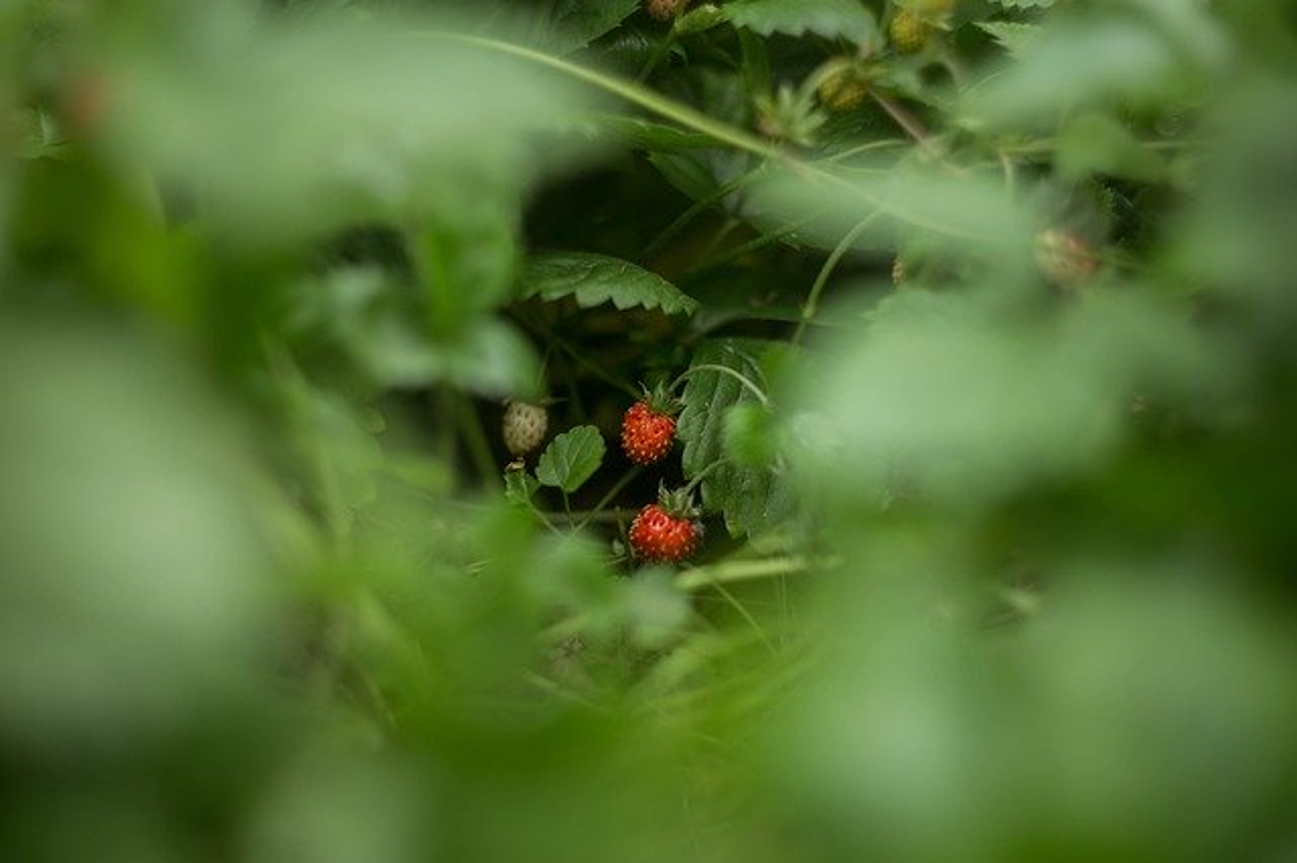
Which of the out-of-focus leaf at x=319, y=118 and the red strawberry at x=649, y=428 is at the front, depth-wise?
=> out-of-focus leaf
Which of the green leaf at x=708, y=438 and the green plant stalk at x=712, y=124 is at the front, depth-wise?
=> green plant stalk
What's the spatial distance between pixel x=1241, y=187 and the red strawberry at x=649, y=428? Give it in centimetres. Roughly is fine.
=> 19
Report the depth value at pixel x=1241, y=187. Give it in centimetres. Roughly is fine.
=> 25
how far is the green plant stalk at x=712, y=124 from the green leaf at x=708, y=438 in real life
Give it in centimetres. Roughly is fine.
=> 9
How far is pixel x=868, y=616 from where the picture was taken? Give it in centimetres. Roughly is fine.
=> 24
